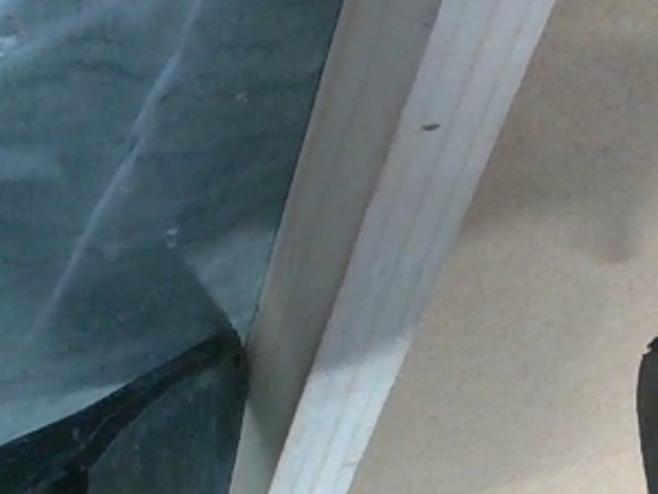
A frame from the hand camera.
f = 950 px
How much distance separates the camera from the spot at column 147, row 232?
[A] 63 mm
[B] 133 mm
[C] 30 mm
B

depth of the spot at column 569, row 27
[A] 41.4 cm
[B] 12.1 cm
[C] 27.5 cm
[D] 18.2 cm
B

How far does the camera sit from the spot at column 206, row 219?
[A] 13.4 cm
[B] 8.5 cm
A

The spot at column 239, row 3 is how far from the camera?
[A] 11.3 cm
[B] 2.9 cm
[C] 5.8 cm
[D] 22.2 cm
A

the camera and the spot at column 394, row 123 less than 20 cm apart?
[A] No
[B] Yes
B

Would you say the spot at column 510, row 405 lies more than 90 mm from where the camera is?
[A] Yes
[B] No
A

